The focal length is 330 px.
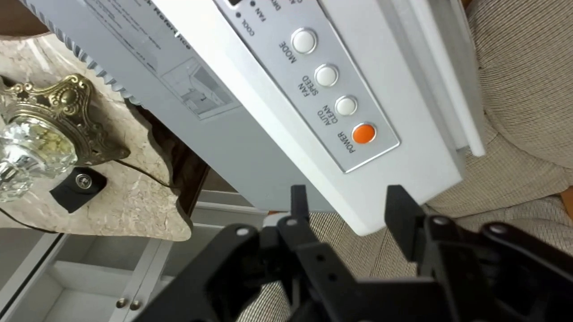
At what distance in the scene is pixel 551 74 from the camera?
0.533 meters

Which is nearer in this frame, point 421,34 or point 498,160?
point 421,34

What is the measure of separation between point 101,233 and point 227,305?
921mm

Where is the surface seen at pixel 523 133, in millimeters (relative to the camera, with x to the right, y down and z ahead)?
(460, -58, 641)

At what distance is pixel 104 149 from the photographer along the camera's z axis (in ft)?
1.944

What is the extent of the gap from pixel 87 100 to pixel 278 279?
551 mm

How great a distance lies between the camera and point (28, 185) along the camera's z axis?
526mm

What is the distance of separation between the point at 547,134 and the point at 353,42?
62.8cm

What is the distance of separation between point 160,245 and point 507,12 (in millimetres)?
1387

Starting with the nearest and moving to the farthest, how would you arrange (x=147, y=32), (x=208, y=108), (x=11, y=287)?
(x=147, y=32) < (x=208, y=108) < (x=11, y=287)

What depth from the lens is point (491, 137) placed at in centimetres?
68.5

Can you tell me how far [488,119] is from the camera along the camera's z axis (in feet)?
2.177

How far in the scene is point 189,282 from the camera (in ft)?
0.299

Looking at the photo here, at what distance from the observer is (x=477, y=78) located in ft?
1.020

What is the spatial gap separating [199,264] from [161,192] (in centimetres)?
67.5

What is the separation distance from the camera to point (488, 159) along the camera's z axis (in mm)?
718

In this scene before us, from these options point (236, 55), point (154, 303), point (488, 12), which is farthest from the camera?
point (488, 12)

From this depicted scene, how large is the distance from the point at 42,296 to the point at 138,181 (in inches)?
44.56

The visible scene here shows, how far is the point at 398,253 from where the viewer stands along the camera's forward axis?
742 millimetres

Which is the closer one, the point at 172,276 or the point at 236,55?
the point at 236,55

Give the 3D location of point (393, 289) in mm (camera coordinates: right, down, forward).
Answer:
(30, 35, 92)

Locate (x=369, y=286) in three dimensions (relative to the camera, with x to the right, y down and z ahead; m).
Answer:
(0.021, 0.033, 0.087)

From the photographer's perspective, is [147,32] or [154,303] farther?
[147,32]
